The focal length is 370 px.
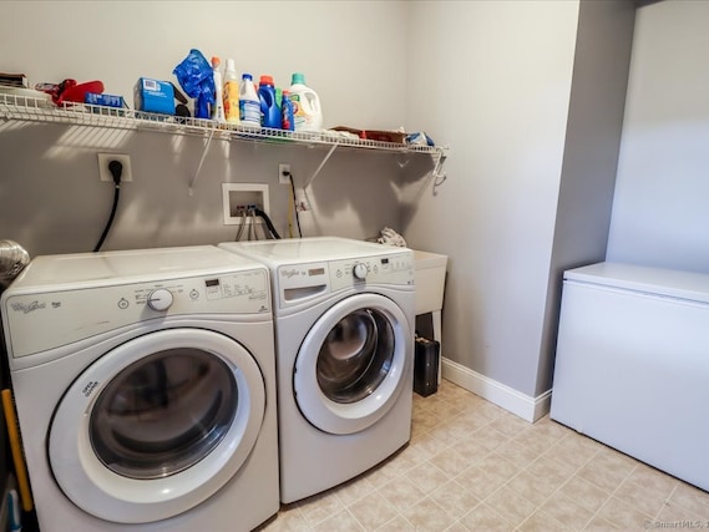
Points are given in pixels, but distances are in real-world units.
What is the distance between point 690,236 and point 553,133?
2.68 feet

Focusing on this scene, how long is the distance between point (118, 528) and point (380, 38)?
8.04 feet

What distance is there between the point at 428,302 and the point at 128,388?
1.45 m

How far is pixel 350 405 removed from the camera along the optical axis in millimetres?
1381

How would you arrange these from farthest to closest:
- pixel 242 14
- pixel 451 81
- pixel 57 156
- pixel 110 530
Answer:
pixel 451 81 → pixel 242 14 → pixel 57 156 → pixel 110 530

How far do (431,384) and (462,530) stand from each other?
0.84 m

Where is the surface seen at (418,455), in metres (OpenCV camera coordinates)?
(0.27, 0.81, 1.57)

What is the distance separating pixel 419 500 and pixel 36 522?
3.78 ft

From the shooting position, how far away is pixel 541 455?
157 cm

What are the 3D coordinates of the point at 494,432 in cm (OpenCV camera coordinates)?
(65, 78, 172)

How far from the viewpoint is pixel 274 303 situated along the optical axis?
3.69 feet

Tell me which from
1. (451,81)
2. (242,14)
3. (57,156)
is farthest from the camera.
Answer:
(451,81)

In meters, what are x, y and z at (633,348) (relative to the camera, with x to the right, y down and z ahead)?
(1.14, 0.33, 1.49)

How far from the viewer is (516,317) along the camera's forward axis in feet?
5.93

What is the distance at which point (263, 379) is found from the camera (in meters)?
1.11

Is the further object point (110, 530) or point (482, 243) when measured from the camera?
point (482, 243)

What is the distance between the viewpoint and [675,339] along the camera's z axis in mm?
1387

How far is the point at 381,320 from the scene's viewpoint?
1.46 m

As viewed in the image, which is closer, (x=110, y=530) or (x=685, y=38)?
(x=110, y=530)

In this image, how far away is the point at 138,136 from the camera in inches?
59.6

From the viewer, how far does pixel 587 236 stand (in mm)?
1798

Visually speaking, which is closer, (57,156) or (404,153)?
(57,156)

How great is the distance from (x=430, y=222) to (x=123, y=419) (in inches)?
68.5
